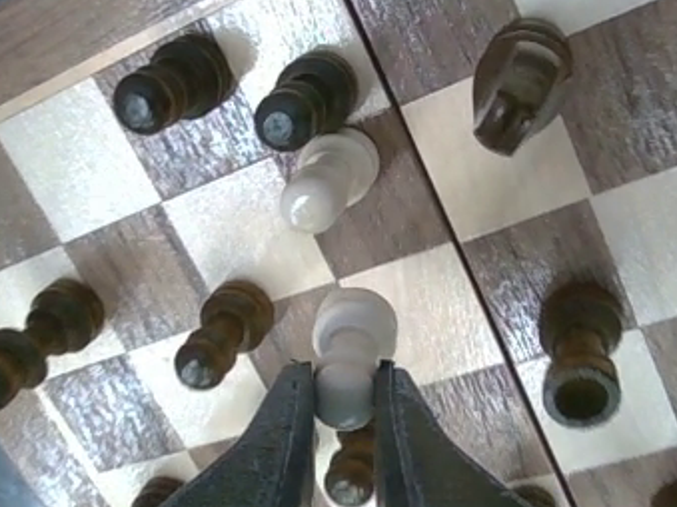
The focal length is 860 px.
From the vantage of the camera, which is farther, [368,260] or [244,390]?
[244,390]

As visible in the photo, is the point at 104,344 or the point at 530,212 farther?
the point at 104,344

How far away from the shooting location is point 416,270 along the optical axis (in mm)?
183

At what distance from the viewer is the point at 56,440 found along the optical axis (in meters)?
0.232

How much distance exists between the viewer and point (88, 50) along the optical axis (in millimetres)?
182

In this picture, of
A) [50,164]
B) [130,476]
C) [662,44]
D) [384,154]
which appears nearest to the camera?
[662,44]

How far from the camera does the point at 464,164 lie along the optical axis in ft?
0.563

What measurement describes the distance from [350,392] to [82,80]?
0.093 metres

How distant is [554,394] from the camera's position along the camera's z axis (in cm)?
15.3

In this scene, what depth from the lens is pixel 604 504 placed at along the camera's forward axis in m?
0.196

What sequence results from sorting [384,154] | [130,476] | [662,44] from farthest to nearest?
[130,476] > [384,154] > [662,44]

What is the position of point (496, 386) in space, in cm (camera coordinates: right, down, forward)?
(3.5, 3.0, 19.0)

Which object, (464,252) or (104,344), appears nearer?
(464,252)

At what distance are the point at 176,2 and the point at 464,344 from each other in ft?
0.304

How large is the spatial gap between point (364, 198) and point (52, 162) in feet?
0.235

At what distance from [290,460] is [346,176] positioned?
74 millimetres

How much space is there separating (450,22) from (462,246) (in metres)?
0.045

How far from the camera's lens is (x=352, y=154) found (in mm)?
168

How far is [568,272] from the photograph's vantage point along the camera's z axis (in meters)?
0.175

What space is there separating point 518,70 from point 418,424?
5.4cm

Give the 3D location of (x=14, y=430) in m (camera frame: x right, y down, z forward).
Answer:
(-0.088, 0.048, 0.235)

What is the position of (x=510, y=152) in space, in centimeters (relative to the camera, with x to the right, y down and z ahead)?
(2.6, -1.5, 13.2)

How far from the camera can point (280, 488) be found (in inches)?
3.58
